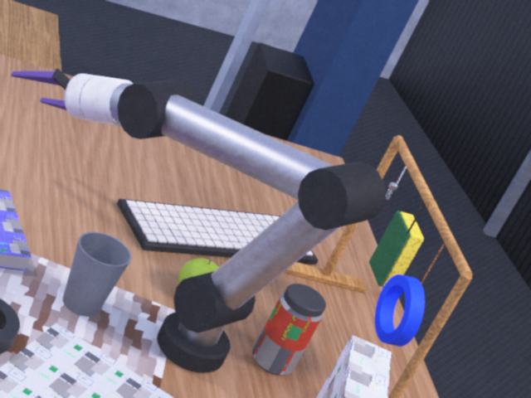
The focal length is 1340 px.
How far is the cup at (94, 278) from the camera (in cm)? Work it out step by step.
True span ≈ 12.4 cm
Edge pixels: (83, 315), (109, 235)
Span in pixels = √((109 − 83)² + (315 − 235)²) = 84 px
Depth = focal length × true span ÷ span in pixels = 1340 × 12.4 ÷ 84 = 197.8 cm
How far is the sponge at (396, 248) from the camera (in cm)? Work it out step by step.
True span ≈ 12.1 cm
Edge pixels: (377, 284), (413, 218)
Span in pixels = √((413 − 377)² + (284 − 218)²) = 75 px
Depth = focal length × true span ÷ span in pixels = 1340 × 12.1 ÷ 75 = 216.2 cm
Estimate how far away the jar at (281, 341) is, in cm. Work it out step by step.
True span ≈ 14.6 cm
Edge pixels: (266, 371), (311, 287)
Span in pixels = √((311 − 266)² + (371 − 287)²) = 95 px
Depth = focal length × true span ÷ span in pixels = 1340 × 14.6 ÷ 95 = 205.9 cm
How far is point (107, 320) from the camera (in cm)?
201.0
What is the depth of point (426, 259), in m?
4.681
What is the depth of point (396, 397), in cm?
203.0
